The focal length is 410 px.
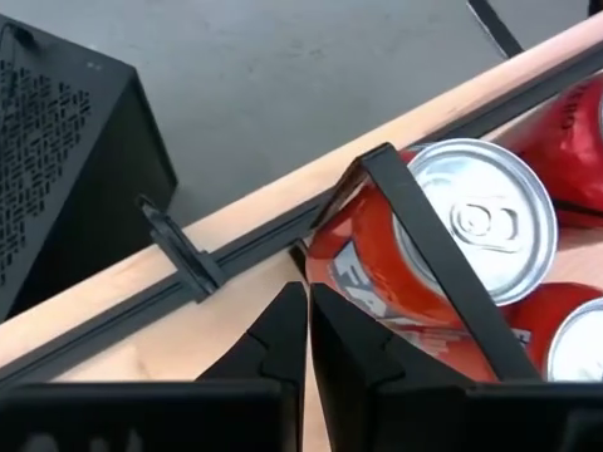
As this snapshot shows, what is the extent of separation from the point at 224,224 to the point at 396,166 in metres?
0.18

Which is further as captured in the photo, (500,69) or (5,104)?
(5,104)

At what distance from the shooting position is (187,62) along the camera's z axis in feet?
3.82

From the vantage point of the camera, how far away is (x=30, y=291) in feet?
1.67

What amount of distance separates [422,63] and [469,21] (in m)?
0.23

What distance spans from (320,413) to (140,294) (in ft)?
0.46

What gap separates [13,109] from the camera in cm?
52.1

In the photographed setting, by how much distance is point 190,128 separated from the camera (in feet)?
3.68

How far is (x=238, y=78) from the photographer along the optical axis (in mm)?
1177

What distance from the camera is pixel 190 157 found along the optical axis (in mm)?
1106

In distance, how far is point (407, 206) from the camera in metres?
0.11

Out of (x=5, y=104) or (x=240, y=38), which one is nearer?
(x=5, y=104)

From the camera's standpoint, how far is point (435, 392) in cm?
4.3

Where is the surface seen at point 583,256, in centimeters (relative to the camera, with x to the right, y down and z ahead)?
(18.5, 2.0, 28.1)

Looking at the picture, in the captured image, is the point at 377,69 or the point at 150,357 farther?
the point at 377,69

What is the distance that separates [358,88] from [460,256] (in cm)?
120.1

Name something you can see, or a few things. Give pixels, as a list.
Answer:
- Fanta can (378, 276)

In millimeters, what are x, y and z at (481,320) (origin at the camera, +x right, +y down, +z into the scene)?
(45, 24, 106)
